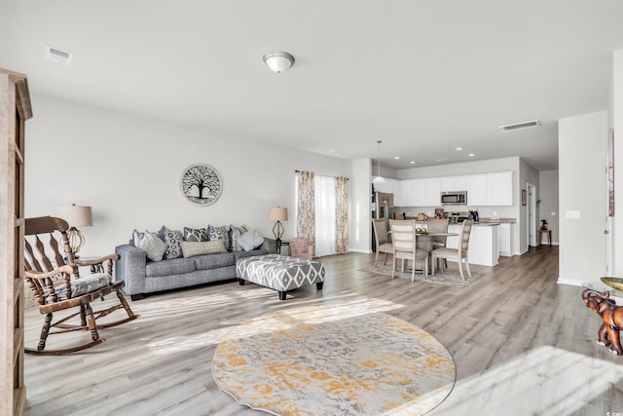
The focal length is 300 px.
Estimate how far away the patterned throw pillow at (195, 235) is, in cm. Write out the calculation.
Edges: (183, 234), (207, 235)
True size ≈ 39.1 cm
Size in the image = √((207 − 183)² + (235 − 234)²) = 24 px
Distance = focal length × true size ÷ size in the image = 300 × 39.1 ÷ 24 = 488.8 cm
